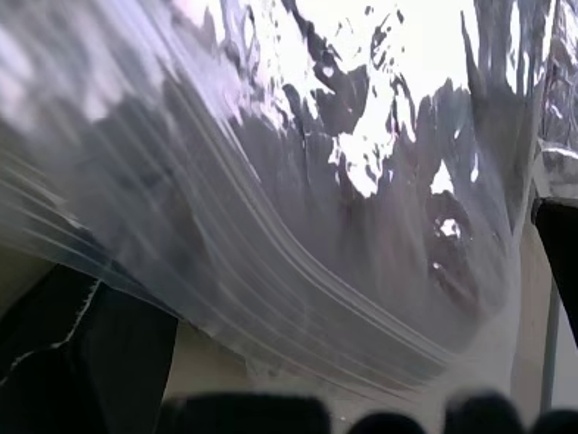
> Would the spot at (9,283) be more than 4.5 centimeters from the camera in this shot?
yes
